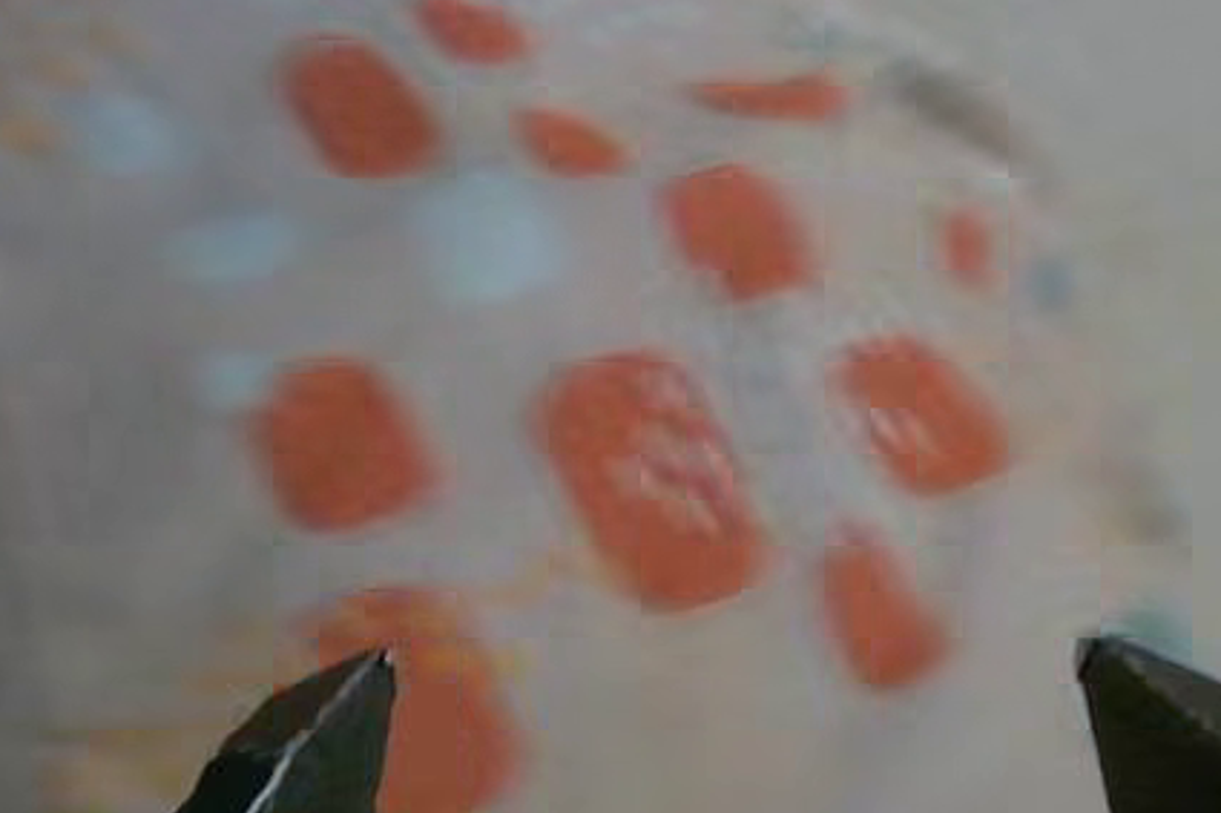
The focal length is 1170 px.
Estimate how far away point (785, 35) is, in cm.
27.6
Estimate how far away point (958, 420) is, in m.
0.228
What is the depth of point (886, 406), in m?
0.220
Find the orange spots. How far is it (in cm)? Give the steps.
Position in the image: (642, 469)
Edges: (592, 359), (713, 601)
Span in the image = √((713 − 592)² + (601 − 359)²) = 271 px
Real span ≈ 4.5 cm
Distance = focal length × real span ÷ span in the image = 1170 × 4.5 ÷ 271 = 19.4 cm
